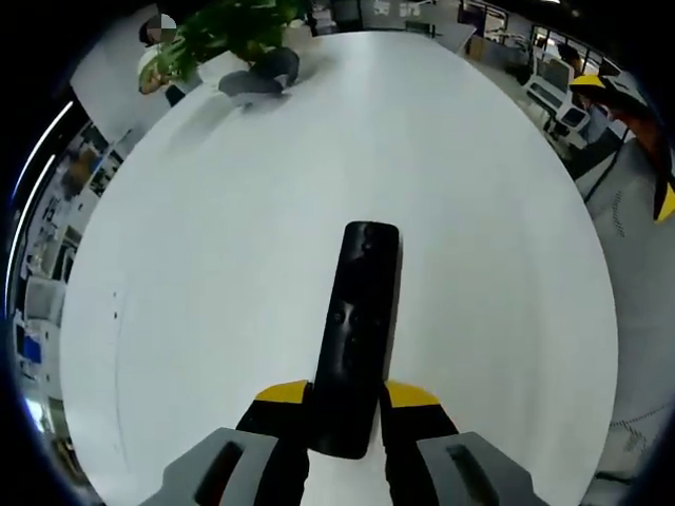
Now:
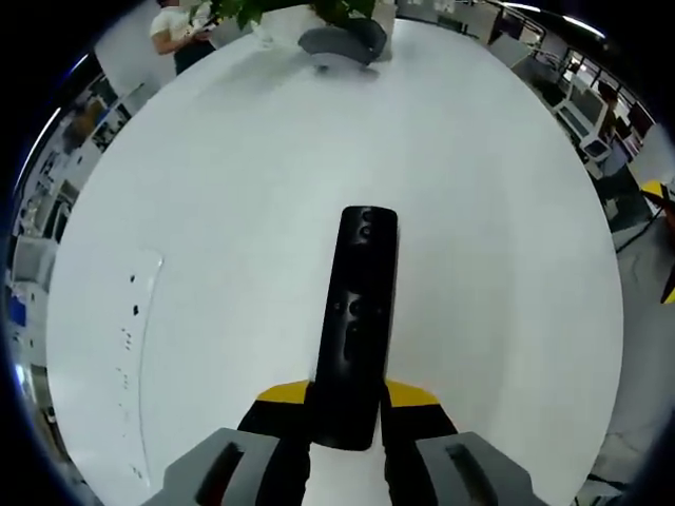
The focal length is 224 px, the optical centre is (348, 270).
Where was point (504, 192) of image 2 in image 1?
[382, 165]
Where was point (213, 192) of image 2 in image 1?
[159, 227]
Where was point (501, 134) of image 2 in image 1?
[401, 112]
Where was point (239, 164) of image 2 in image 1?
[175, 204]
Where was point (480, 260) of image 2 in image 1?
[331, 238]
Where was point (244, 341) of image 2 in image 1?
[165, 324]
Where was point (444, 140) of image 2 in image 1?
[324, 139]
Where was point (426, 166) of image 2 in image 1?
[296, 168]
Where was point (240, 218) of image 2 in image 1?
[170, 242]
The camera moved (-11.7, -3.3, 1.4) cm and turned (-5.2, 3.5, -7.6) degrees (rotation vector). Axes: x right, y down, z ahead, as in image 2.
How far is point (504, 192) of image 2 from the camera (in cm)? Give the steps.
Match in image 1: (382, 165)
Lens distortion: too large to triangulate
Depth ≈ 16.7 cm
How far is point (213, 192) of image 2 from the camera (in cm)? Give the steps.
Match in image 1: (159, 227)
Lens distortion: too large to triangulate
Depth ≈ 16.6 cm
